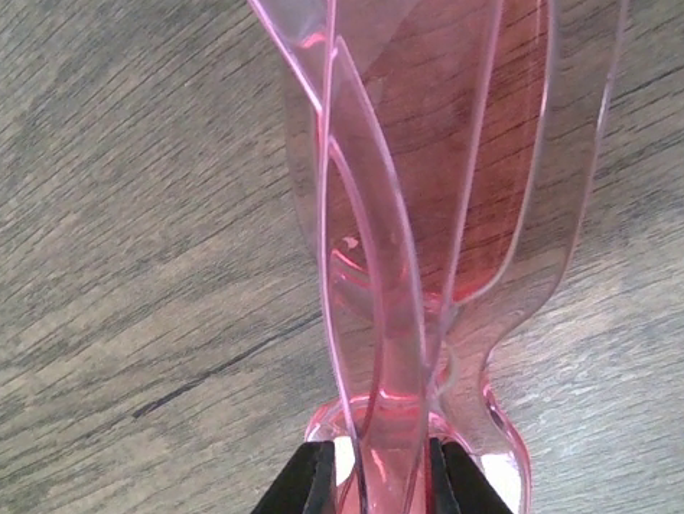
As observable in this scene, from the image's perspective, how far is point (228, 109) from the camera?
0.13 m

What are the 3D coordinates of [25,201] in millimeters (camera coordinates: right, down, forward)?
(-84, -15, 153)

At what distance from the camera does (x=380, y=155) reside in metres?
0.12

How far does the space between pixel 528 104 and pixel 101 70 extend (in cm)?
9.8

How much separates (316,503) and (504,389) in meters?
0.07

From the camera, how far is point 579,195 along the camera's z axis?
0.365 feet

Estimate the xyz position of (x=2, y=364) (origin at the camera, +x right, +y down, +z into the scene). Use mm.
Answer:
(-103, 33, 175)

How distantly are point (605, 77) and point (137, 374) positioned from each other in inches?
5.43

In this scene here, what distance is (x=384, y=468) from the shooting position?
11.3 cm

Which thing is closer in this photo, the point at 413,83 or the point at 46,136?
the point at 413,83

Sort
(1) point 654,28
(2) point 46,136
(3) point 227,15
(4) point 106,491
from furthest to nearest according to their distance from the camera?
(4) point 106,491
(2) point 46,136
(3) point 227,15
(1) point 654,28

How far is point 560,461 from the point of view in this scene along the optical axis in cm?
12.9

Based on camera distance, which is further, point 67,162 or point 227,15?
point 67,162

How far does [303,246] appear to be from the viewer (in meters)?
0.13

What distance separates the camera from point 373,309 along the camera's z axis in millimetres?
131

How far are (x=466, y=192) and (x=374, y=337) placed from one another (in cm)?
4.0

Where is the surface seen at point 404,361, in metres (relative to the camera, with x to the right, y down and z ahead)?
(0.015, 0.024, 0.128)

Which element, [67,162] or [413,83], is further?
[67,162]

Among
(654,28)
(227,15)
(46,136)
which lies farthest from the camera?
(46,136)

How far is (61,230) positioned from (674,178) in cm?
14.7

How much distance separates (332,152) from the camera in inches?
4.90

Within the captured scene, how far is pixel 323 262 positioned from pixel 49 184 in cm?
7.6

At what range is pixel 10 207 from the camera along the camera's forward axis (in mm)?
156
